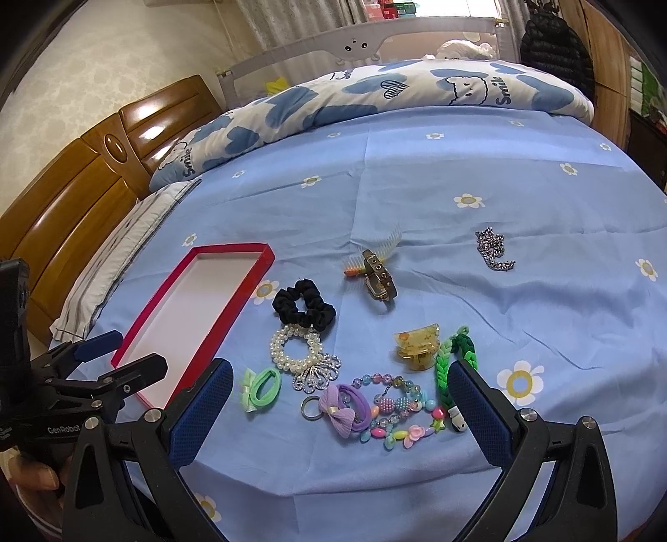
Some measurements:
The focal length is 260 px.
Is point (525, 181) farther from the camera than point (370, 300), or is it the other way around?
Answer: Point (525, 181)
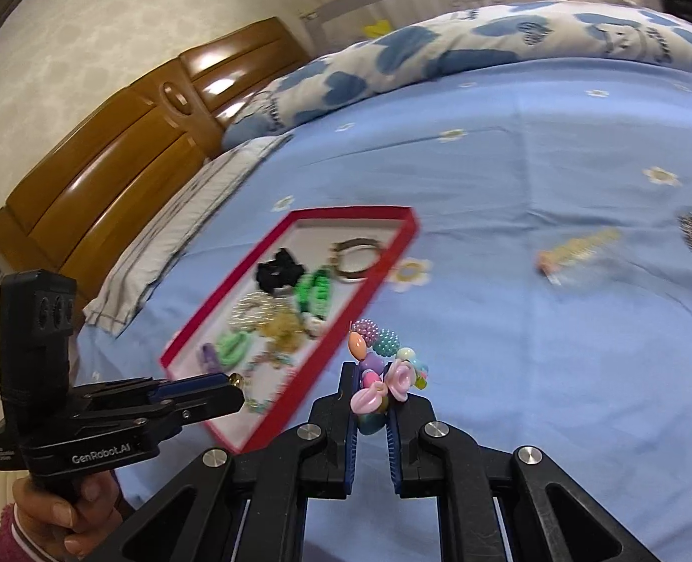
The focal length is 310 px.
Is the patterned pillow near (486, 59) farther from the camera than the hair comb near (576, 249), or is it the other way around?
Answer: The patterned pillow
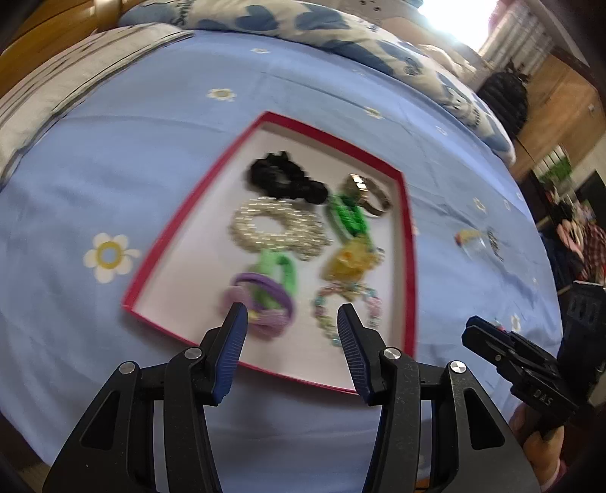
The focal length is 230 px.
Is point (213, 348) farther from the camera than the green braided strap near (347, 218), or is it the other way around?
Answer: The green braided strap near (347, 218)
